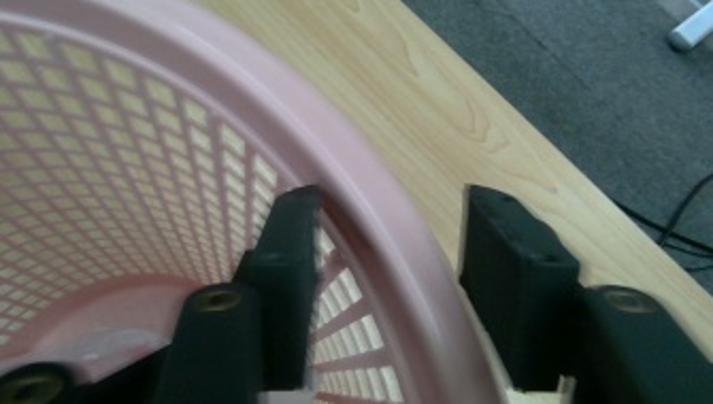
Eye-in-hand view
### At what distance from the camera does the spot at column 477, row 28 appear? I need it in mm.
1211 millimetres

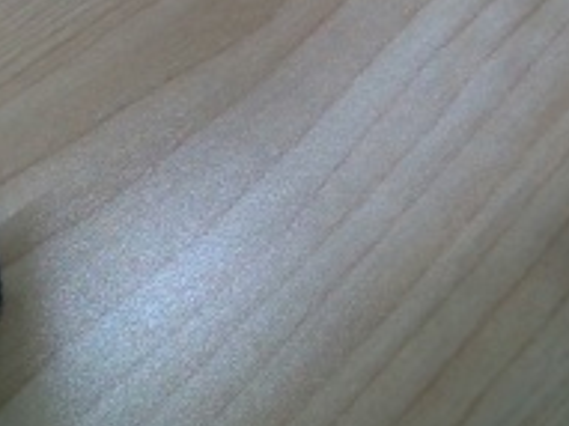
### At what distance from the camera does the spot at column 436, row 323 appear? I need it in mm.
101 millimetres

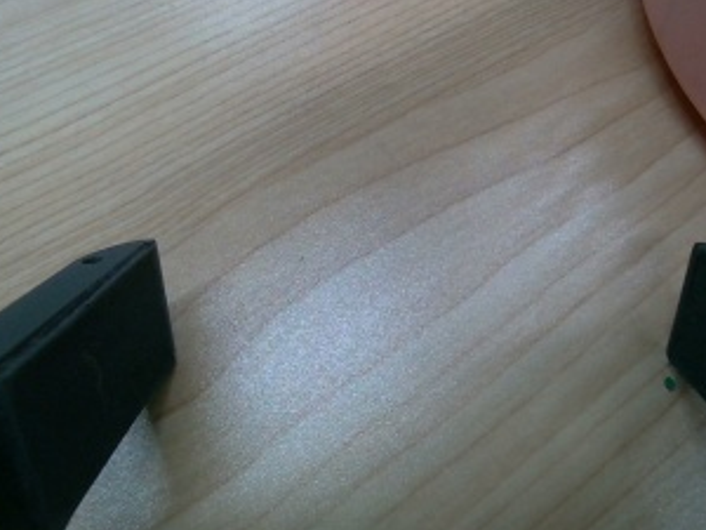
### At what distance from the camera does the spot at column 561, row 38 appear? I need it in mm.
131 millimetres

